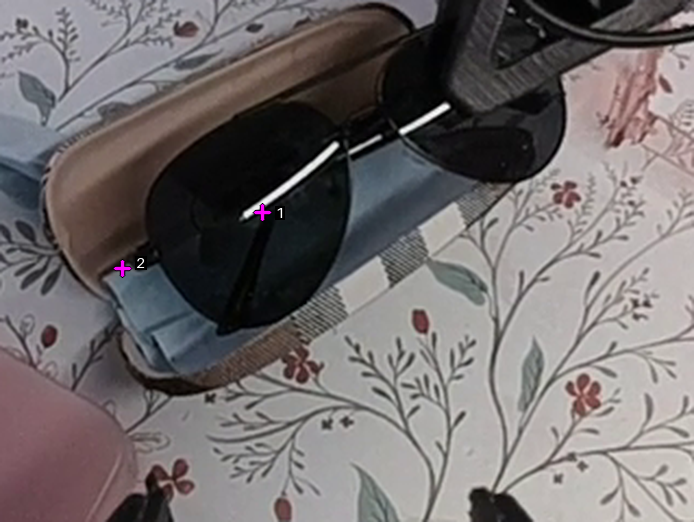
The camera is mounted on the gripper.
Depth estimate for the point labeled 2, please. About 21.7 centimeters
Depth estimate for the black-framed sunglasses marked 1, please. About 19.5 centimeters
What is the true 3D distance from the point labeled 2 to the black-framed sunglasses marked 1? About 5.2 centimeters
